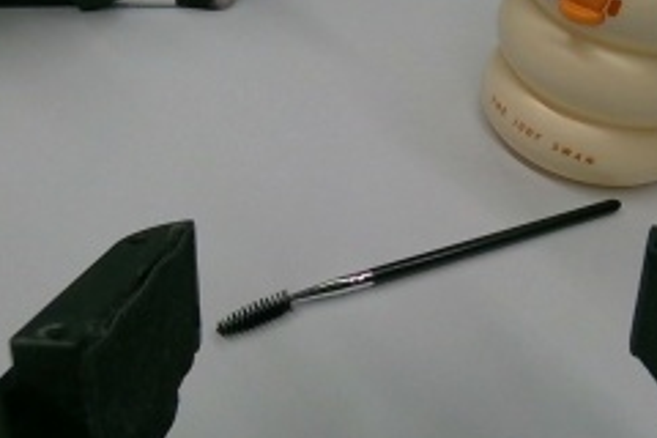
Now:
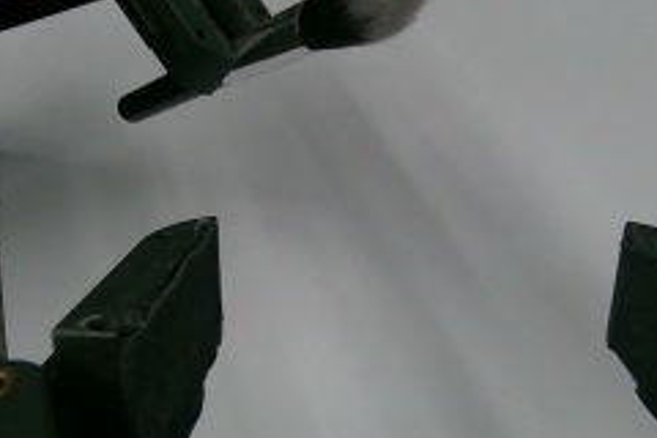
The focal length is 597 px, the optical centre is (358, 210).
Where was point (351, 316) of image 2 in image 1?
[70, 131]
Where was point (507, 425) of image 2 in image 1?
[228, 189]
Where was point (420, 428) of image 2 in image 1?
[143, 203]
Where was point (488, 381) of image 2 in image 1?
[210, 162]
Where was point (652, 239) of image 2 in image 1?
on the gripper
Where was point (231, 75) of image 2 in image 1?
moved
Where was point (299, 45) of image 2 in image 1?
moved
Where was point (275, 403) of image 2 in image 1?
out of view
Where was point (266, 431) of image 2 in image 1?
out of view
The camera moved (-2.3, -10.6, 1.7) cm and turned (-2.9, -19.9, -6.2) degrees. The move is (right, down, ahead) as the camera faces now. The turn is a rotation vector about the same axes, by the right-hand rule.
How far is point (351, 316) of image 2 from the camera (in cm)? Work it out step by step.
Same point in image 1: (70, 131)
Lens distortion: small
Corrected for the turn = (70, 131) rotated by (2.9, 19.9, 6.2) degrees = (306, 91)
Parallax in y = 91 - 316 = -225 px
Pixels from centre = 91 - 210 = -119 px
Depth = (focal length * move down - pixels from centre * move ahead) / parallax = (597 * (-10.6) - (-119) * 1.7) / (-225) = (-6328.2 - (-202.3)) / (-225) = -6125.9 / (-225) = 27.2 cm
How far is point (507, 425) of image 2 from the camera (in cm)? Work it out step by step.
Same point in image 1: (228, 189)
Lens distortion: small
Corrected for the turn = (228, 189) rotated by (2.9, 19.9, 6.2) degrees = (442, 156)
Parallax in y = 156 - 425 = -269 px
Pixels from centre = 156 - 210 = -54 px
Depth = (focal length * move down - pixels from centre * move ahead) / parallax = (597 * (-10.6) - (-54) * 1.7) / (-269) = (-6328.2 - (-91.8)) / (-269) = -6236.4 / (-269) = 23.2 cm
